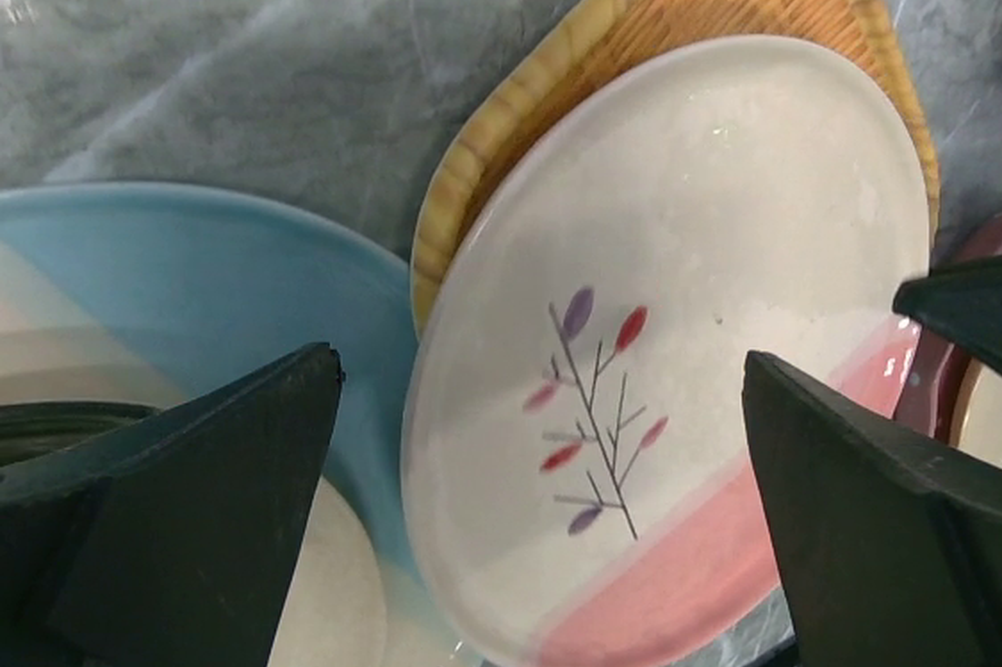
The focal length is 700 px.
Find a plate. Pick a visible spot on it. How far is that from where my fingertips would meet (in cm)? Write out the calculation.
Where the fingertips would meet: at (540, 364), depth ≈ 14.9 cm
Plate: at (726, 205), depth ≈ 21.6 cm
Forward = object depth − fingertip depth = 21.6 − 14.9 = 6.7 cm
Right of the fingertips ≈ 5.5 cm
Down from the fingertips ≈ -4.1 cm
Total distance = √(forward² + right² + down²) = √(6.7² + 5.5² + (-4.1)²) = 9.6 cm
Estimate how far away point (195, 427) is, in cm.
9.5
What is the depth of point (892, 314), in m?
0.276
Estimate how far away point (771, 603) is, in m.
0.342
